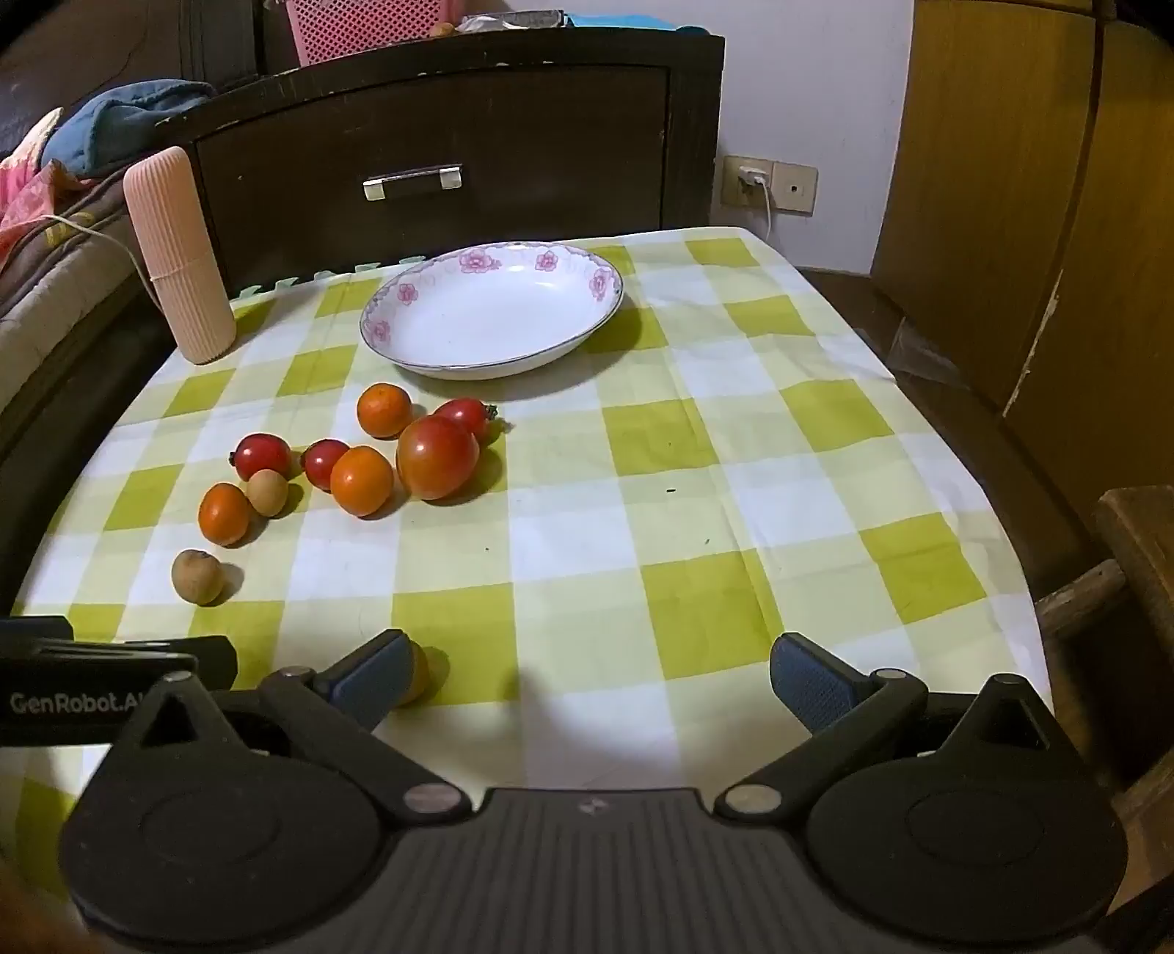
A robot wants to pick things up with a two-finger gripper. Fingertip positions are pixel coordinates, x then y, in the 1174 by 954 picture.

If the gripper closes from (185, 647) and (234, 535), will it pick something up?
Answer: No

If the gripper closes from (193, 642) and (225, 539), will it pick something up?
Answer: No

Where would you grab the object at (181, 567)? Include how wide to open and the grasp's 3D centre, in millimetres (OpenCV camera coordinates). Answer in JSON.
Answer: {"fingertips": [[166, 619], [249, 564]], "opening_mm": 57, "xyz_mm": [-192, 41, 221]}

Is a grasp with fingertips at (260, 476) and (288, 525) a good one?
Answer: No

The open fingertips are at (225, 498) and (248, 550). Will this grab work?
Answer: Yes

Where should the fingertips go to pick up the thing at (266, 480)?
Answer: [[186, 528], [315, 499]]

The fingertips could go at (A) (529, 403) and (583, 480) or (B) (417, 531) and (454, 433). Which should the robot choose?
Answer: B

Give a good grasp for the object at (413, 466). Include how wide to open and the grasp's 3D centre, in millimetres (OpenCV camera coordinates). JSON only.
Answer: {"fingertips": [[423, 540], [475, 428]], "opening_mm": 79, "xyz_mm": [-71, -15, 270]}

